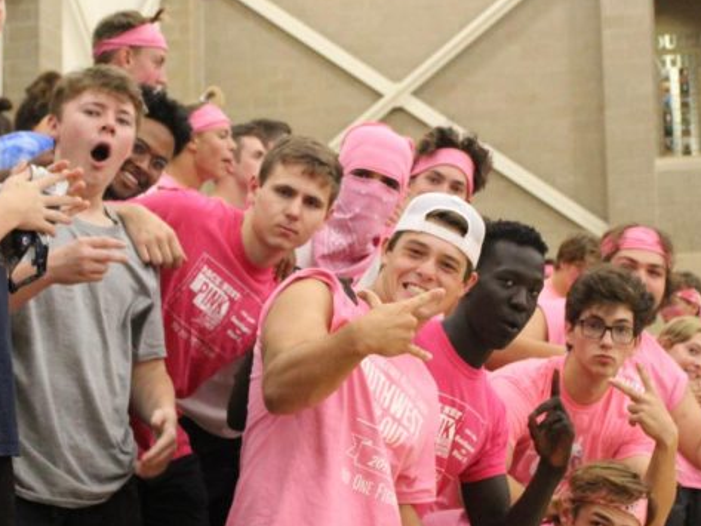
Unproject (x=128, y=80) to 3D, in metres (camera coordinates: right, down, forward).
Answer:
(-0.56, -0.46, 3.78)

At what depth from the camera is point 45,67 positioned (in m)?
14.5

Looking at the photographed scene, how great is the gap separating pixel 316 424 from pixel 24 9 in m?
12.4

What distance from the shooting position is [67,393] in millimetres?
3538

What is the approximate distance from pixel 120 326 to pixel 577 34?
14069mm

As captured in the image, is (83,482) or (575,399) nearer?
(83,482)

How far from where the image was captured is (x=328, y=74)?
702 inches

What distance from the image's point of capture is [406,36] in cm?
1763

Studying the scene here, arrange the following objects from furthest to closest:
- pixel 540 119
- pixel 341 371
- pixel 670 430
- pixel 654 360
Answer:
pixel 540 119 → pixel 654 360 → pixel 670 430 → pixel 341 371

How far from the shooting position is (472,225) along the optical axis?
3.64m

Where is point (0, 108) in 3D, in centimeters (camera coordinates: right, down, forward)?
(-182, -80, 790)

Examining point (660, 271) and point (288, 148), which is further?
point (660, 271)

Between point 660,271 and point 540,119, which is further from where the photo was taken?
point 540,119

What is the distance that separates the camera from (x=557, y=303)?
5.69 meters

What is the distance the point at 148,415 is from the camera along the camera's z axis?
3.72 m

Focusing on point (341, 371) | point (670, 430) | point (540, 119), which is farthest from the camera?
point (540, 119)

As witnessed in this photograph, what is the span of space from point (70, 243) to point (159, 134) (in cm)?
145

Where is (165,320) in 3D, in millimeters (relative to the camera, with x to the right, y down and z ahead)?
(-502, 157, 4089)

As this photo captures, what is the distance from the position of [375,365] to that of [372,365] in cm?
1

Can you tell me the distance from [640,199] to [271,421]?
1370cm

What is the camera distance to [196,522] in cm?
403

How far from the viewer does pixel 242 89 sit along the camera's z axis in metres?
18.0

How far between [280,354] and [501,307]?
1062 millimetres
